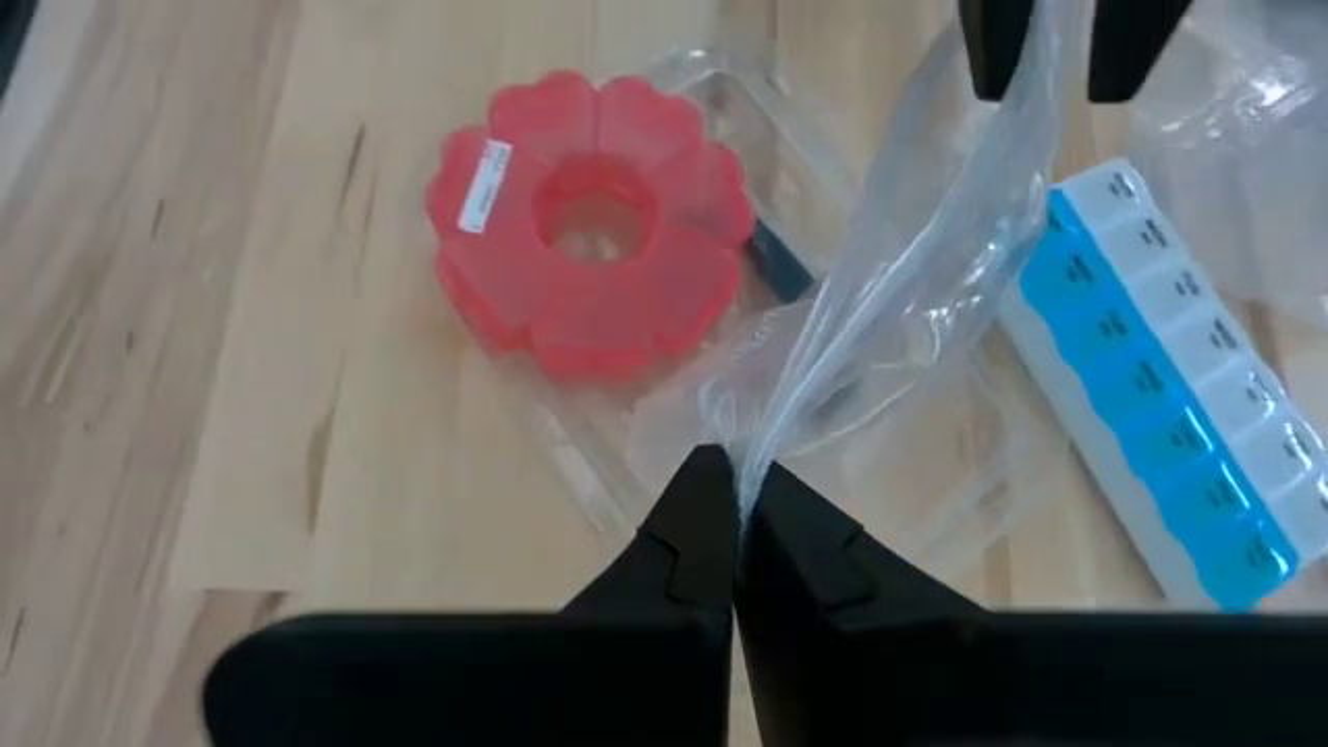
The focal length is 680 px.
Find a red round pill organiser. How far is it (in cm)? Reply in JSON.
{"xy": [592, 156], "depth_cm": 26.3}
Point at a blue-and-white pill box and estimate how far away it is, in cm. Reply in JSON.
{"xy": [1200, 447], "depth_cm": 27.8}
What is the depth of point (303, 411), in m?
0.252
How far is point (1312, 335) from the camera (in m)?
0.345
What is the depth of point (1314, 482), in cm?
28.3
